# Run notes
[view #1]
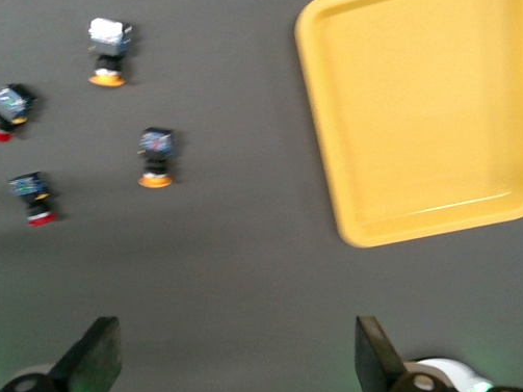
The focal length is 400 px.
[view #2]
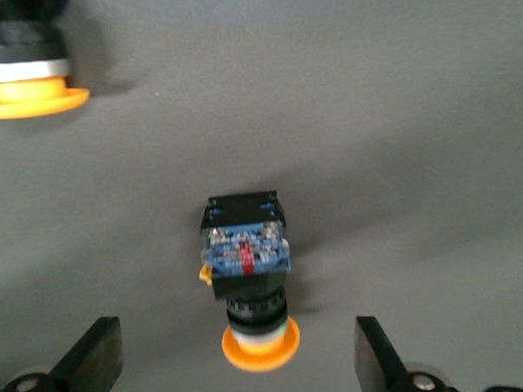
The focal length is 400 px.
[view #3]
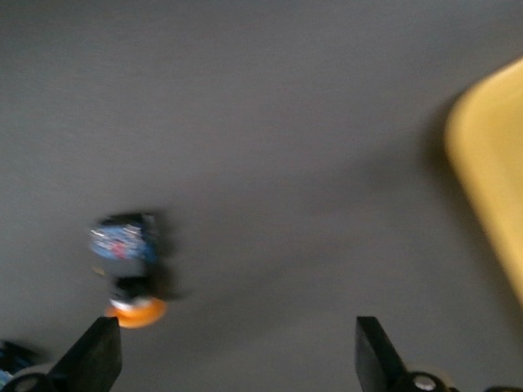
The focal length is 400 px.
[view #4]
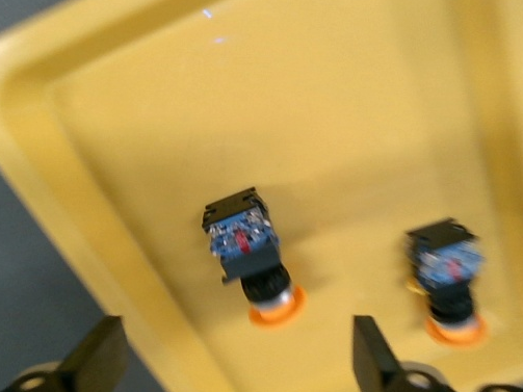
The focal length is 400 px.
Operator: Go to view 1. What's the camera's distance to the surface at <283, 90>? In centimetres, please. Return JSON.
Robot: {"result_cm": 52}
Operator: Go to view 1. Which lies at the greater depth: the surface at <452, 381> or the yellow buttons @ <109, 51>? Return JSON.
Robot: {"result": "surface at <452, 381>"}
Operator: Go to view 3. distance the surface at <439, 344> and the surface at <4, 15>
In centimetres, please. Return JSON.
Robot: {"result_cm": 40}
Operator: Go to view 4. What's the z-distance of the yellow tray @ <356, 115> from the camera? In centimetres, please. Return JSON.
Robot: {"result_cm": 23}
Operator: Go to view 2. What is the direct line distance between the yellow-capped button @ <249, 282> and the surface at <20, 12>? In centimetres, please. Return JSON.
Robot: {"result_cm": 13}
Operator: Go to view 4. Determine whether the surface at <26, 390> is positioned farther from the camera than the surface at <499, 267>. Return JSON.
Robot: {"result": false}
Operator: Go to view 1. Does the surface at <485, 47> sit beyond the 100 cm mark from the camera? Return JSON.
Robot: {"result": false}
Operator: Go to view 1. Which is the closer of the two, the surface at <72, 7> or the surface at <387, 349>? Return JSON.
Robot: {"result": "surface at <387, 349>"}
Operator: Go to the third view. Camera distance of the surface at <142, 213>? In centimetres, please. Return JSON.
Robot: {"result_cm": 30}
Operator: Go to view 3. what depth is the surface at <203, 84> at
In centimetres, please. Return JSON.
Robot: {"result_cm": 27}
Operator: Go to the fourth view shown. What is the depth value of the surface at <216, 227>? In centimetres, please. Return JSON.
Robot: {"result_cm": 22}
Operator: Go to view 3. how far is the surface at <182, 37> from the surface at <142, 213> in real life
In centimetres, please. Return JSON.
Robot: {"result_cm": 13}
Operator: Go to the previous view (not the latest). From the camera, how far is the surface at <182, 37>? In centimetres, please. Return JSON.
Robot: {"result_cm": 26}
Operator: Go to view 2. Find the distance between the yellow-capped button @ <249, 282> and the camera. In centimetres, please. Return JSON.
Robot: {"result_cm": 17}
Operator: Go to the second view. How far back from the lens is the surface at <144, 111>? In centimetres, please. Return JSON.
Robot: {"result_cm": 16}
